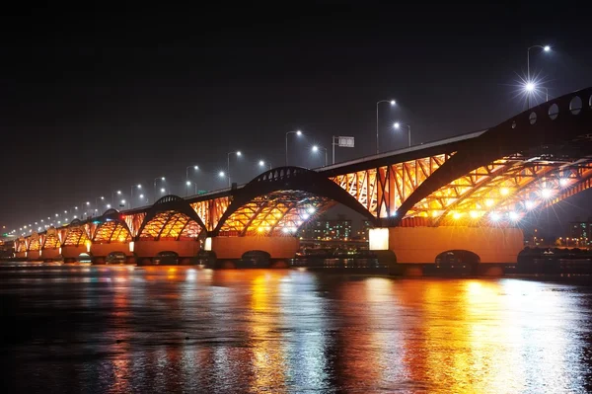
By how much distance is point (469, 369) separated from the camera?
15039 millimetres

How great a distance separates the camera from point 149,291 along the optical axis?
46250mm

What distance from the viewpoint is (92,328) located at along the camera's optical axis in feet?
78.2

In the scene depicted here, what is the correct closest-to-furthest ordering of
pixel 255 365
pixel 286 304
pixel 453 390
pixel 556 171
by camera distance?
pixel 453 390 → pixel 255 365 → pixel 286 304 → pixel 556 171

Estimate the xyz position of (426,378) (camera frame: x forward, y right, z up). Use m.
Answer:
(14.09, 2.44, -3.38)

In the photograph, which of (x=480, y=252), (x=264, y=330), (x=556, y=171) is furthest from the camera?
(x=480, y=252)

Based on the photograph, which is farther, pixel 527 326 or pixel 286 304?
pixel 286 304

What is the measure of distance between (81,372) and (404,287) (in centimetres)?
3522

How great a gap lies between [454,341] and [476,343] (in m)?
0.62

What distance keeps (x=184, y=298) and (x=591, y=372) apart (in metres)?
26.8

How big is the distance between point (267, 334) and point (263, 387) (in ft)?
27.2

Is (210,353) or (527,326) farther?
(527,326)

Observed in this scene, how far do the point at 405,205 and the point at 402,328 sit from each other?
46.5 meters

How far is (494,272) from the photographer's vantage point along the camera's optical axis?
7575 centimetres

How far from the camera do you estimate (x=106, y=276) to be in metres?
77.2

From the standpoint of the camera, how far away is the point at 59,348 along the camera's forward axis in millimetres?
18922

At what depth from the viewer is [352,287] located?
161 ft

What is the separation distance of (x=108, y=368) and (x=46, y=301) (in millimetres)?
23726

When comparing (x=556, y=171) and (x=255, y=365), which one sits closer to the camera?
(x=255, y=365)

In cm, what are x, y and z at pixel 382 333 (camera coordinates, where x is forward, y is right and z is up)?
(2173, 248, -391)

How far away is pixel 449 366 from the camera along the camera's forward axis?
1541 centimetres

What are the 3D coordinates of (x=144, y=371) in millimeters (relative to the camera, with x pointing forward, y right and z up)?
(15102, -3023, -3486)

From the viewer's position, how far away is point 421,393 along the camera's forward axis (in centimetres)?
1276
